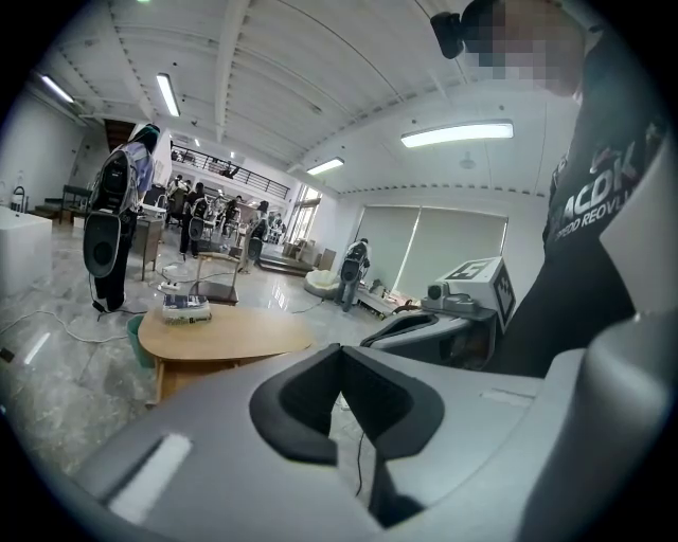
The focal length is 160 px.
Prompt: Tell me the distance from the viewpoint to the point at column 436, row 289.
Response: 0.18 metres.

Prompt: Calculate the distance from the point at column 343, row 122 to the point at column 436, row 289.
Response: 2.80 metres.

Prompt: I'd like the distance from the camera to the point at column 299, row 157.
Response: 3.35 metres.

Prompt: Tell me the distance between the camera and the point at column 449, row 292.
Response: 0.17 metres.

